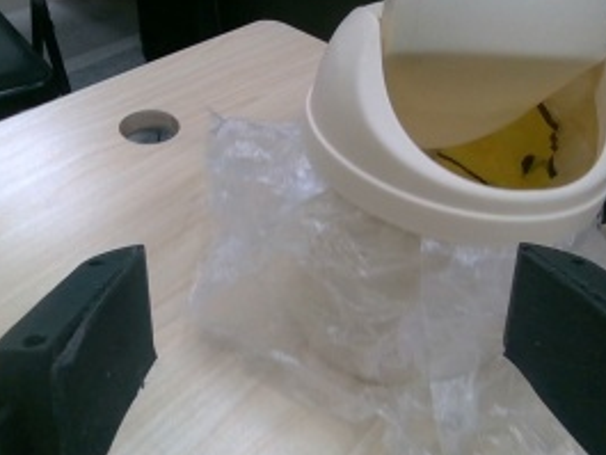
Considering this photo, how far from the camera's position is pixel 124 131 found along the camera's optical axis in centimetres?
42.0

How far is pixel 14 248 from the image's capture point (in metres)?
0.308

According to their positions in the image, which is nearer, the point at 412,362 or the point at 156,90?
the point at 412,362

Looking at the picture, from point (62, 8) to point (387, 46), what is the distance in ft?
7.004

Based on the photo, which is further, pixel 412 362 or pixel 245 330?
pixel 245 330

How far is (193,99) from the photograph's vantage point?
1.499 feet

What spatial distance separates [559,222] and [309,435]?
0.512 feet

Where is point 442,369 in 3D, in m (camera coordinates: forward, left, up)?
(0.219, -0.061, -0.063)

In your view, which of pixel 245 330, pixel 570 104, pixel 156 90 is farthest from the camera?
pixel 156 90

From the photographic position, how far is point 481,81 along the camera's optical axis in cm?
19.7

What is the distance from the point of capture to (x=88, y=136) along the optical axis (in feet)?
1.307

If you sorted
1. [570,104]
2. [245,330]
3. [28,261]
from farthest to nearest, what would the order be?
1. [28,261]
2. [245,330]
3. [570,104]

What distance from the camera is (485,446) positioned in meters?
0.219

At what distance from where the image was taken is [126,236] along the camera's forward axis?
0.329m

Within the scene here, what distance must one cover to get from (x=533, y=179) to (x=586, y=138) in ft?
0.126

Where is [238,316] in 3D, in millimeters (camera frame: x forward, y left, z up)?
(268, 35, -49)

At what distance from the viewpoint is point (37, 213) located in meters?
0.332

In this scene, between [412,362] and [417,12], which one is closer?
[417,12]

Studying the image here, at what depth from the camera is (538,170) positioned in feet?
0.864

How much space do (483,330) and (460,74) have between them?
0.332 feet

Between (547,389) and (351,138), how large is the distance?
4.86 inches

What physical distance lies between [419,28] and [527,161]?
13.1cm

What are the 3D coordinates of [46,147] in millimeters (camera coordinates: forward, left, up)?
(382, 202, 63)
